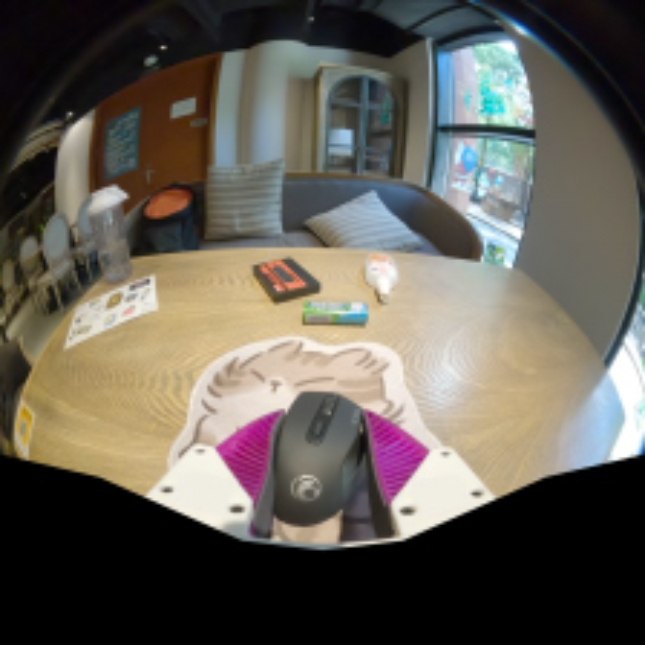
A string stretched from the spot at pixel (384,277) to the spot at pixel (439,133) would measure 2.04 m.
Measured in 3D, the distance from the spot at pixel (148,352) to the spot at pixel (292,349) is 0.20 m.
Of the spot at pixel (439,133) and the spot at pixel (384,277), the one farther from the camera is the spot at pixel (439,133).
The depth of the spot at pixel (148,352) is 0.27 m.
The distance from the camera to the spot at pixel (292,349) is 0.29 m.
